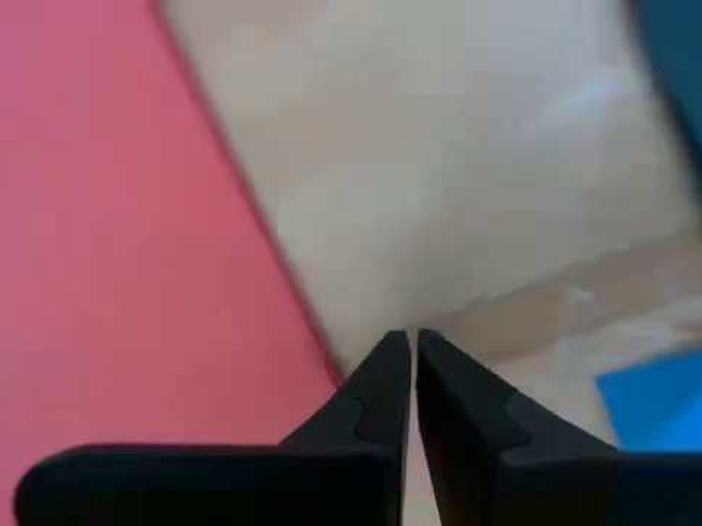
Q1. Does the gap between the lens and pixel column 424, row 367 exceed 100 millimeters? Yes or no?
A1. no

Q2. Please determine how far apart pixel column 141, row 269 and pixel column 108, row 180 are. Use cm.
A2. approximately 2.4 centimeters

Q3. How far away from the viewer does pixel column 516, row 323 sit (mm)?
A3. approximately 104 millimeters

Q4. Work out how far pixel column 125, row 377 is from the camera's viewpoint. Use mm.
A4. approximately 132 millimeters

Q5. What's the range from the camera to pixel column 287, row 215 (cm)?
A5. approximately 11.3 centimeters

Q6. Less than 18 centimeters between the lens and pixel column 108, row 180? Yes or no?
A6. yes

